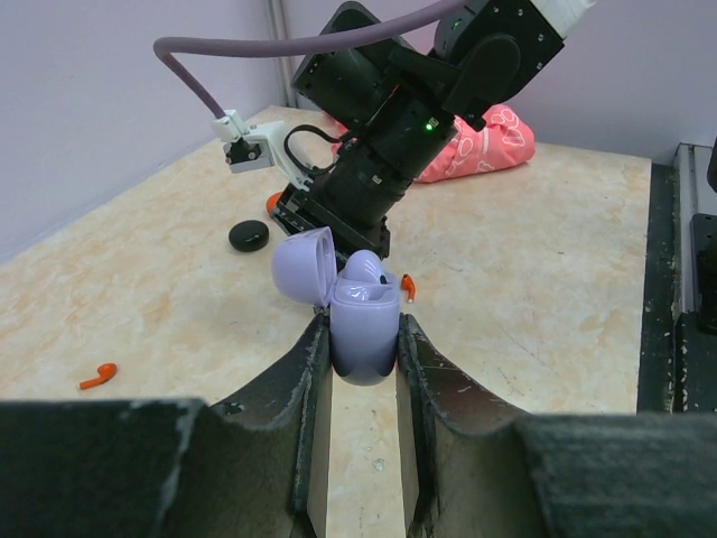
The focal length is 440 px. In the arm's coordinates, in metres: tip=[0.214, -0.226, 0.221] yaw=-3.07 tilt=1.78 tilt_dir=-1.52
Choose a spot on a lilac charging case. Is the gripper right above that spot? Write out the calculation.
Lilac charging case: pixel (362, 296)
Spot straight below the gripper: (367, 326)
Offset right in the image ≈ 0.001 m
Offset up in the image ≈ -0.009 m, after correcting for the viewing angle (in raw pixels, the point is above the landing spot)
Image right, in the arm's axes = (cos(yaw), sin(yaw)) = (cos(-3.07), sin(-3.07)) = (-0.997, -0.072)
Image up, in the arm's axes = (-sin(yaw), cos(yaw)) = (0.072, -0.997)
Move = offset right × image right + offset up × image up = 0.001 × (-0.997, -0.072) + (-0.009) × (0.072, -0.997) = (-0.002, 0.009) m
Target = tip + move = (0.214, -0.226) + (-0.002, 0.009) = (0.212, -0.217) m
Length of the move = √((-0.002)² + 0.009²) = 0.009 m
Lined up (within 0.02 m)? 0.009 < 0.02, so yes
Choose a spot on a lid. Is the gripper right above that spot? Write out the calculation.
Lid: pixel (305, 258)
Spot straight below the gripper: (367, 326)
Offset right in the image ≈ -0.013 m
Offset up in the image ≈ -0.008 m, after correcting for the viewing angle (in raw pixels, the point is above the landing spot)
Image right, in the arm's axes = (cos(yaw), sin(yaw)) = (cos(-3.07), sin(-3.07)) = (-0.997, -0.072)
Image up, in the arm's axes = (-sin(yaw), cos(yaw)) = (0.072, -0.997)
Move = offset right × image right + offset up × image up = -0.013 × (-0.997, -0.072) + (-0.008) × (0.072, -0.997) = (0.012, 0.009) m
Target = tip + move = (0.214, -0.226) + (0.012, 0.009) = (0.226, -0.217) m
Length of the move = √(0.012² + 0.009²) = 0.015 m
Lined up (within 0.02 m)? 0.015 < 0.02, so yes
